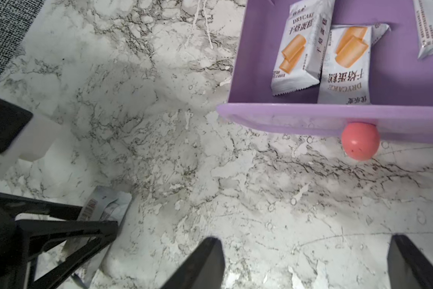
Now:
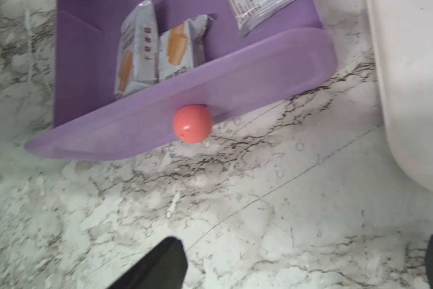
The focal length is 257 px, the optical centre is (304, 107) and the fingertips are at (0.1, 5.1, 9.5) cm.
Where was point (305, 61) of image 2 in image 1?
out of view
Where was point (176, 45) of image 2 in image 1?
[351, 47]
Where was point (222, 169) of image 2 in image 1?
[357, 184]
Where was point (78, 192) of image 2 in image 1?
[216, 140]
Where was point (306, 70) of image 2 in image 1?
out of view
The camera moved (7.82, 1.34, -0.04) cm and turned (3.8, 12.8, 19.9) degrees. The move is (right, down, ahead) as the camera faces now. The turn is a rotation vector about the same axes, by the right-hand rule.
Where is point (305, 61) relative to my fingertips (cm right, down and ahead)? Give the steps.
Match in image 1: out of view, so can't triangulate
Depth ≈ 14.8 cm
Right of the camera ≈ 0.1 cm
Down from the camera ≈ -2.5 cm
From the fingertips = (right, down, depth) - fingertips = (0.1, -2.5, 14.8) - (0.1, 5.1, 9.5) = (0.0, -7.6, 5.3) cm
Is that point where the fingertips would close? no
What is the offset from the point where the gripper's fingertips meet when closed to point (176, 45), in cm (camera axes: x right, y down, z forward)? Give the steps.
Match in image 1: (351, 47)
Lens distortion: small
Without the rotation = (351, 47) rotated by (-3.8, -12.8, -19.9) degrees = (274, 63)
Shift in x = 274 - 176 = 98 px
Pixels from centre = 274 - 304 = -30 px
Depth = (focal length × move right - pixels from centre × move ahead) / shift = (257 × 7.82 - (-30) × (-0.04)) / 98 = (2009.74 - 1.2) / 98 = 2008.54 / 98 = 20.5 cm
Right of the camera ≈ -10.2 cm
Down from the camera ≈ -4.6 cm
From the fingertips = (right, down, depth) - fingertips = (-10.2, -4.6, 20.5) - (0.1, 5.1, 9.5) = (-10.3, -9.7, 11.0) cm
Is that point where the fingertips would close? no
